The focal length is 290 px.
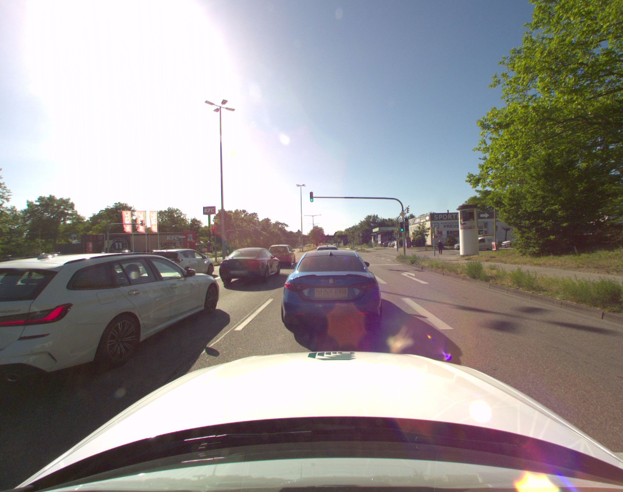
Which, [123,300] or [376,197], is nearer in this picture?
[123,300]

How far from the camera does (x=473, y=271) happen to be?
417 inches

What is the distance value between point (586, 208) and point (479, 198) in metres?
73.9

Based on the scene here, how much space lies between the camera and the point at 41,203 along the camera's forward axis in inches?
3205

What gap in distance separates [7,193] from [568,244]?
125 feet

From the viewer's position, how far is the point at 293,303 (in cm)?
476

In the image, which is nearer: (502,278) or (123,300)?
(123,300)

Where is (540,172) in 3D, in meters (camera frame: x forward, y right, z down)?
(13.31, 11.24, -3.54)

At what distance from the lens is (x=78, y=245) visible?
214 ft

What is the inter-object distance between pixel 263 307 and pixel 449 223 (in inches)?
2139

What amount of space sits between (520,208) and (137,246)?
77.7 meters

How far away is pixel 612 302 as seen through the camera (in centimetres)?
566

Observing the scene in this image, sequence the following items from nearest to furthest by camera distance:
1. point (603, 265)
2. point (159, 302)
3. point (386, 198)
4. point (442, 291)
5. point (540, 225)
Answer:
point (159, 302) < point (442, 291) < point (603, 265) < point (540, 225) < point (386, 198)

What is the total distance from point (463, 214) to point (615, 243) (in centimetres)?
1044

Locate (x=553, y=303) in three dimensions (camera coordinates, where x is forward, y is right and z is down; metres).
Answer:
(6.68, 5.94, 1.38)

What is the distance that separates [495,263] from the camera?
14.7m

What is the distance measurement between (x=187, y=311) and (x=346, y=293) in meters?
3.13

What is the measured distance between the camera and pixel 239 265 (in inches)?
434

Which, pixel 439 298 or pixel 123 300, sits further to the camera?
pixel 439 298

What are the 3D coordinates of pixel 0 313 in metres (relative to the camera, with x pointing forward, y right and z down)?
(2.92, -2.95, 0.63)

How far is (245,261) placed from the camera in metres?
11.1

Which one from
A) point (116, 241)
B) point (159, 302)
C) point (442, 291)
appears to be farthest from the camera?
point (116, 241)

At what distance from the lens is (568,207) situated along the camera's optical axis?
12197mm
